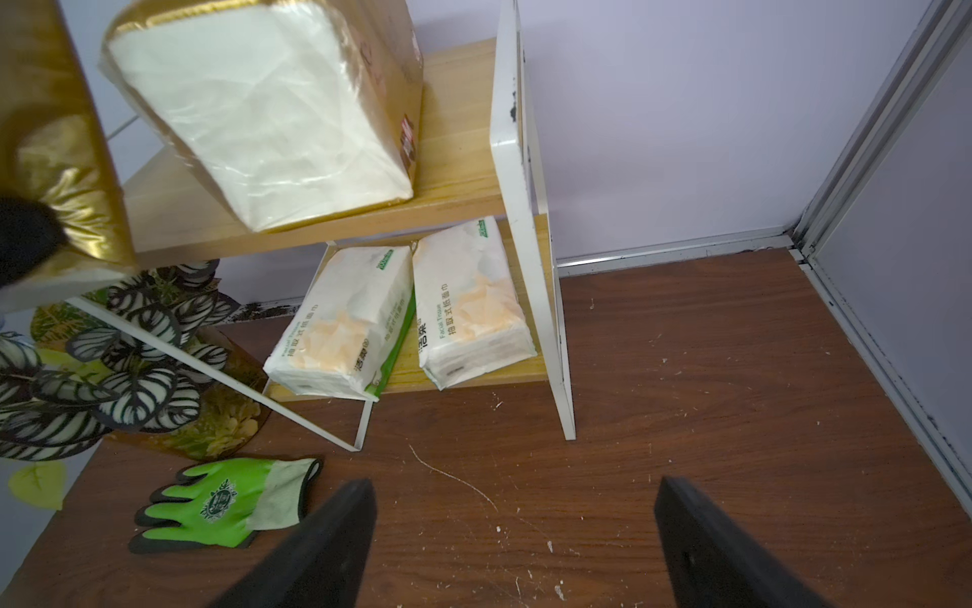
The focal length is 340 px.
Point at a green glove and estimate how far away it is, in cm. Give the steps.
Pixel: (238, 497)
Edges: (222, 460), (227, 546)
Span in pixels = sqrt((227 - 222)^2 + (546 - 460)^2) = 86 px
Physical span: about 10.6 cm
Distance = focal length * physical span / span in pixels = 340 * 10.6 / 86 = 41.9 cm
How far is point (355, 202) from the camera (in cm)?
15.7
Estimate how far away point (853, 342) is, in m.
0.423
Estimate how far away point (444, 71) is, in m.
0.251
